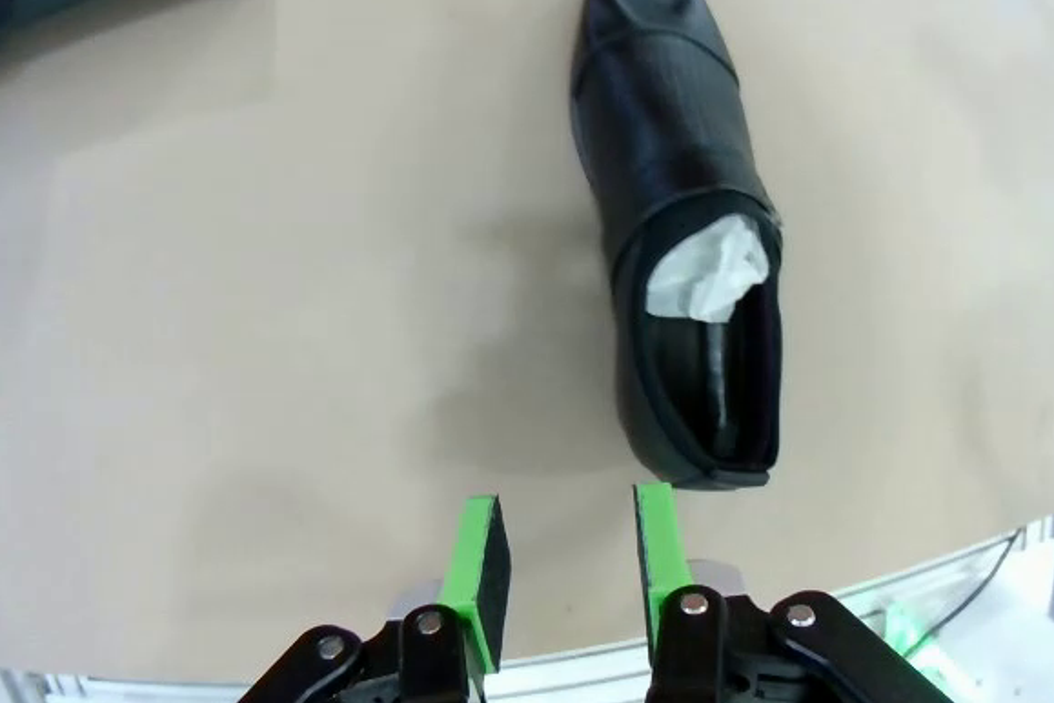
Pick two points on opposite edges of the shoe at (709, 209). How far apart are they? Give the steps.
True span ≈ 7.0 cm
Endpoints: (603, 227), (769, 200)
Apparent span = √((769 − 603)² + (227 − 200)²) = 168 px
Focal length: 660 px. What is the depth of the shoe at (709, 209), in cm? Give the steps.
Distance from the camera = focal length × true span ÷ apparent span = 660 × 7.0 ÷ 168 = 27.5 cm
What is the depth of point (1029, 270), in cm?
37.5
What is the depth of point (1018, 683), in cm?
41.8
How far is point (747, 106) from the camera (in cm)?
33.9
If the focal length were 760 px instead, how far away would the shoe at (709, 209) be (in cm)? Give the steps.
Distance from the camera = focal length × true span ÷ apparent span = 760 × 7.0 ÷ 168 = 31.7 cm
